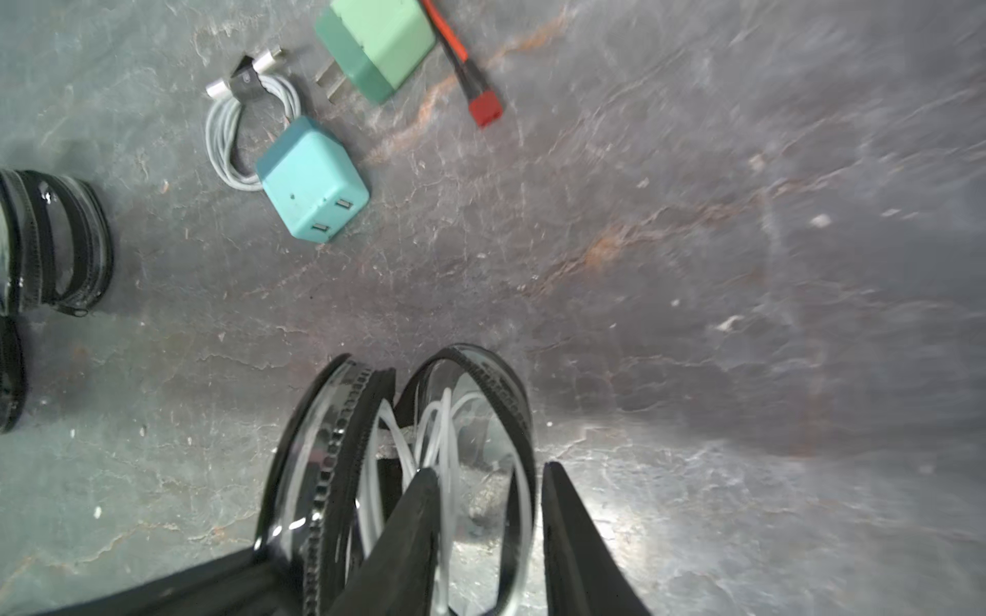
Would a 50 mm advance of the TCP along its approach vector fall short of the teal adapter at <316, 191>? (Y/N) Y.
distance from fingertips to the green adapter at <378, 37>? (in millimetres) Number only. 183
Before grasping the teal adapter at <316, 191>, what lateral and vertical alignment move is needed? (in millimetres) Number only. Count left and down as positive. (83, -57)
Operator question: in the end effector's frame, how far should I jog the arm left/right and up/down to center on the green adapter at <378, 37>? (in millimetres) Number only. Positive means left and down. (51, -118)
